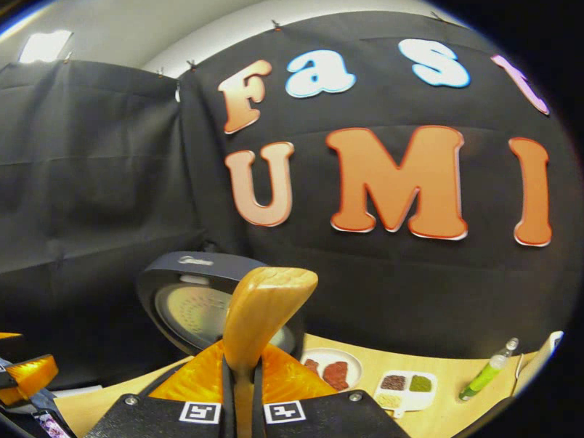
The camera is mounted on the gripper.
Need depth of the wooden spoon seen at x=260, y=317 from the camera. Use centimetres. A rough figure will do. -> 9 centimetres
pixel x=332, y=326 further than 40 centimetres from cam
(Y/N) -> Y
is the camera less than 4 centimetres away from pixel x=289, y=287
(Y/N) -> N
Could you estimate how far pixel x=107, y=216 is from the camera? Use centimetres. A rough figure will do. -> 66 centimetres
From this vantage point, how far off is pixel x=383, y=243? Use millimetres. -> 580 millimetres
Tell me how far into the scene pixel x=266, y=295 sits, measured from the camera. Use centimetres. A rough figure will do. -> 9 centimetres
